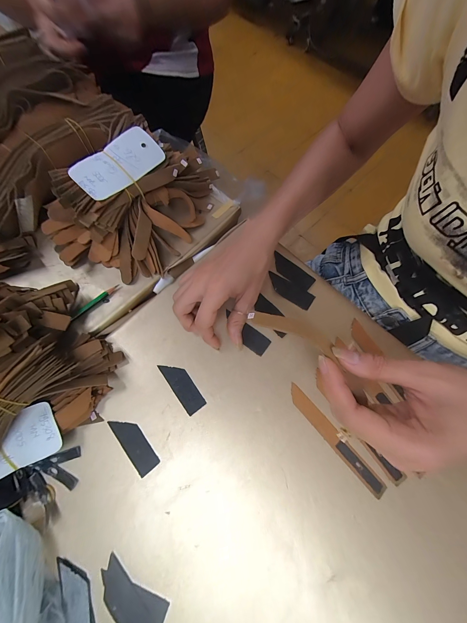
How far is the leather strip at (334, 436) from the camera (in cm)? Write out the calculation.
Endpoints: (290, 389), (382, 494)
Actual span ≈ 14.5 cm
Apparent span = √((382 − 290)² + (494 − 389)²) = 140 px
Focal length ≈ 250 px
Depth = focal length × actual span / apparent span = 250 × 14.5 / 140 = 25.9 cm
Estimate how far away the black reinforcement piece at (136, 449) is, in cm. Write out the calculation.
Endpoints: (108, 421), (144, 477)
Actual span ≈ 6.9 cm
Apparent span = √((144 − 108)² + (477 − 421)²) = 67 px
Depth = focal length × actual span / apparent span = 250 × 6.9 / 67 = 25.7 cm
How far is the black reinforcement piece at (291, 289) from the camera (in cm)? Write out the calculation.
Endpoints: (269, 275), (313, 301)
Actual span ≈ 6.4 cm
Apparent span = √((313 − 269)² + (301 − 275)²) = 51 px
Depth = focal length × actual span / apparent span = 250 × 6.4 / 51 = 31.4 cm
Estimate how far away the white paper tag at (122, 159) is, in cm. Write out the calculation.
Endpoints: (81, 189), (155, 141)
Actual span ≈ 10.2 cm
Apparent span = √((155 − 81)² + (189 − 141)²) = 88 px
Depth = focal length × actual span / apparent span = 250 × 10.2 / 88 = 29.0 cm
